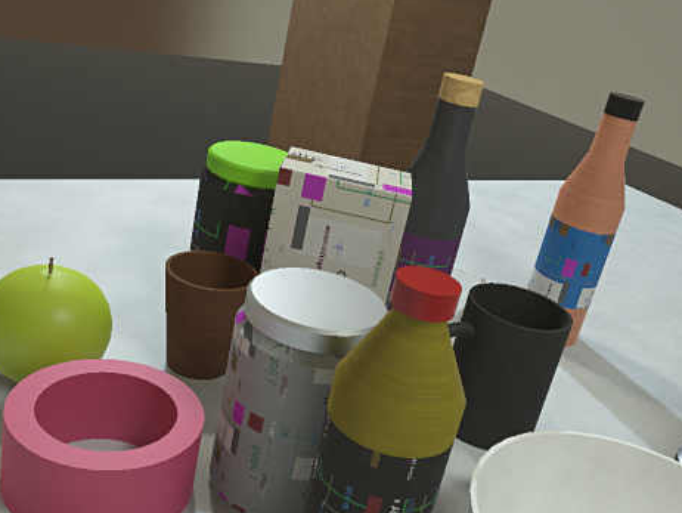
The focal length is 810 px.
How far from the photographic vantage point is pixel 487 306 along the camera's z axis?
1.989 ft

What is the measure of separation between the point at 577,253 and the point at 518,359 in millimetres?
215

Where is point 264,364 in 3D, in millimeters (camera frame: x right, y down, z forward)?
(-39, 56, 419)

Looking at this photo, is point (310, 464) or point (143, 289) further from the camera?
point (143, 289)

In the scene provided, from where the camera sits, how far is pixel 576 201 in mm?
716

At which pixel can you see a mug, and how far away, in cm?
[507,359], 54.6 cm

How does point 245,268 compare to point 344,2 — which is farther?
point 344,2

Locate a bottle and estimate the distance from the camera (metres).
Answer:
(380, 460), 0.358 metres

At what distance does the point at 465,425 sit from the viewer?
22.52 inches

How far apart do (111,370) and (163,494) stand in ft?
0.299

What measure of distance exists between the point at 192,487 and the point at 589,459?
0.238m

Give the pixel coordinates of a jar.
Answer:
(284,386)

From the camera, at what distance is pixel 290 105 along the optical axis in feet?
7.229

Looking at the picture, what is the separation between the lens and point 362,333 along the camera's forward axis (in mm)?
419

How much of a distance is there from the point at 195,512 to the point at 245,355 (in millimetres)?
100

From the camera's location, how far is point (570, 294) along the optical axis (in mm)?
740

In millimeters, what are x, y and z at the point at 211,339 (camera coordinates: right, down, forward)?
(-90, 57, 564)

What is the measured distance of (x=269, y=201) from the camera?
61.2 centimetres

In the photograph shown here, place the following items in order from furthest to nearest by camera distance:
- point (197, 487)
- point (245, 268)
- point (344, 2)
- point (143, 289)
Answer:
point (344, 2)
point (143, 289)
point (245, 268)
point (197, 487)

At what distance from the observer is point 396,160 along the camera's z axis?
6.690 feet
